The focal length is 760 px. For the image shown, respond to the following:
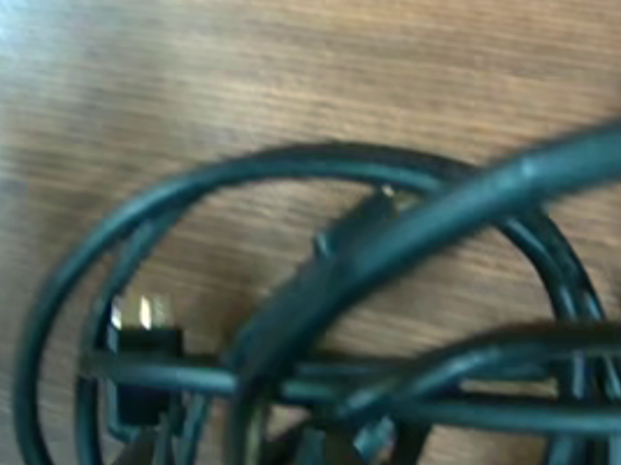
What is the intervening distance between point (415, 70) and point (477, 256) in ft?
0.172

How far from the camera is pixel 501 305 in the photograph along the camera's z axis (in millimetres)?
198

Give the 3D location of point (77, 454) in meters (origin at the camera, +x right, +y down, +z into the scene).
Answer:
(-0.061, 0.058, 0.197)

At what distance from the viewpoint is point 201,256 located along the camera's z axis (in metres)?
0.208

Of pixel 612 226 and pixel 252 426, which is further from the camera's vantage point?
pixel 612 226

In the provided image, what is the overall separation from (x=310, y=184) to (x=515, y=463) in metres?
0.087

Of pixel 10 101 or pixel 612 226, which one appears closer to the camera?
pixel 612 226

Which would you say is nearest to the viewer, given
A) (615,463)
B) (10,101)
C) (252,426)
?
(252,426)

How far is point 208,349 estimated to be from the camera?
0.205 m

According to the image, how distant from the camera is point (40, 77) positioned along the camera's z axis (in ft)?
0.716

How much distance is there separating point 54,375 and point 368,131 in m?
0.111

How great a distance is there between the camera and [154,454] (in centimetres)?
8.3

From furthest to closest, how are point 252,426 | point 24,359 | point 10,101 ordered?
1. point 10,101
2. point 24,359
3. point 252,426

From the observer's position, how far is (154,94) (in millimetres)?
214

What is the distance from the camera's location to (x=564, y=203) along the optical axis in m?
0.198

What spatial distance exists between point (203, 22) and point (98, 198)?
59 millimetres

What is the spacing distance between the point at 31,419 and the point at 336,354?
0.271ft

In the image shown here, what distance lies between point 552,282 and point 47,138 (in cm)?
14.3

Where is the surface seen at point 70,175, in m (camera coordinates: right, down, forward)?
(-0.070, -0.017, 0.214)

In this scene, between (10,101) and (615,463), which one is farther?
(10,101)

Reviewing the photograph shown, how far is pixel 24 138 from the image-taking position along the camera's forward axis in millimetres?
217

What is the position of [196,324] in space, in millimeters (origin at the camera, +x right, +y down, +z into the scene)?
(-31, 25, 206)

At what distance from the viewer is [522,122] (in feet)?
0.661
